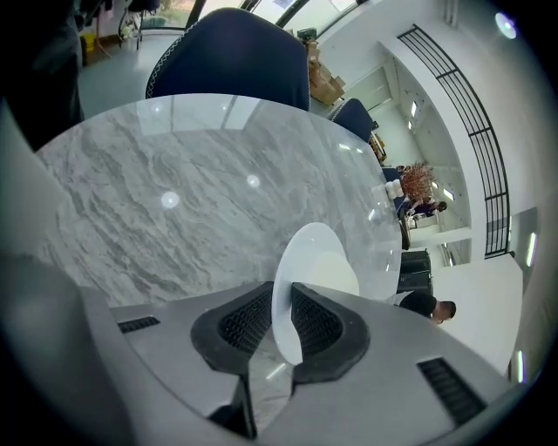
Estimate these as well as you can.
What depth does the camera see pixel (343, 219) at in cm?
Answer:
22.0 centimeters
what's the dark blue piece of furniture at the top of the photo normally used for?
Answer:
sitting on
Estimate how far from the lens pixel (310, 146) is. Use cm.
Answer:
20.9 centimeters
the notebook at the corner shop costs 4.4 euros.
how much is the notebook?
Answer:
the notebook costs 4.4 euros.
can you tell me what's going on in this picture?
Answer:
a gripper is holding a white, rounded object over a shiny marble-look table, with dark chairs and a bright room with a few people in the background.
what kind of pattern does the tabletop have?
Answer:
grey and white marble-like veins
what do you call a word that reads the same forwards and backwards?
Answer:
it's called a palindrome.
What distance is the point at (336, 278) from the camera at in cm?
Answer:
15.3 centimeters
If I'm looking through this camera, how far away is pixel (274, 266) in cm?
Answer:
12.3 centimeters
